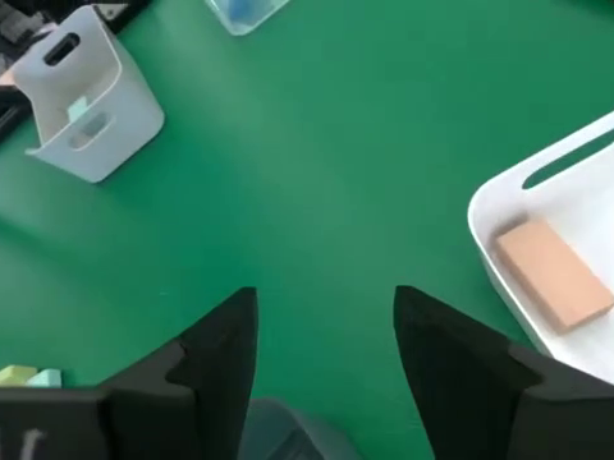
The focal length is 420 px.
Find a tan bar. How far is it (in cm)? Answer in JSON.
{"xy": [554, 274], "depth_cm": 22.9}
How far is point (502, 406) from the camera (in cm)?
6.1
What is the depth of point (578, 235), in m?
0.256
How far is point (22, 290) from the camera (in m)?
0.466
